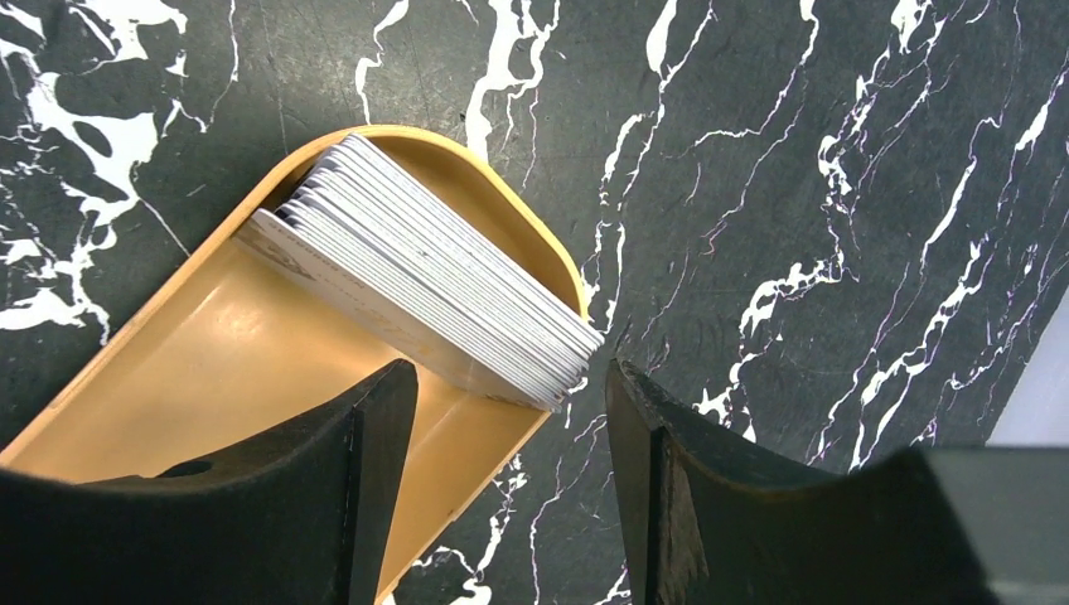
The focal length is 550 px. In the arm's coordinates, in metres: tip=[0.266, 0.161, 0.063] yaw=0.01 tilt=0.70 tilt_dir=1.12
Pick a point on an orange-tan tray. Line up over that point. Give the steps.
Orange-tan tray: at (235, 352)
Where the gripper would land: (506, 372)
Gap right in the picture ≈ -0.072 m
Gap up in the picture ≈ 0.000 m
Picture right, in the arm's axes = (cos(yaw), sin(yaw)) = (cos(0.01), sin(0.01)) = (1.000, 0.010)
Picture up, in the arm's axes = (-sin(yaw), cos(yaw)) = (-0.010, 1.000)
Move = gap right × picture right + gap up × picture up = -0.072 × (1.000, 0.010) + 0.000 × (-0.010, 1.000) = (-0.072, -0.001) m
Target = tip + move = (0.266, 0.161) + (-0.072, -0.001) = (0.194, 0.160) m
Length of the move = √((-0.072)² + (-0.001)²) = 0.072 m
Lined up already (within 0.02 m)? 0.072 ≥ 0.02, so no
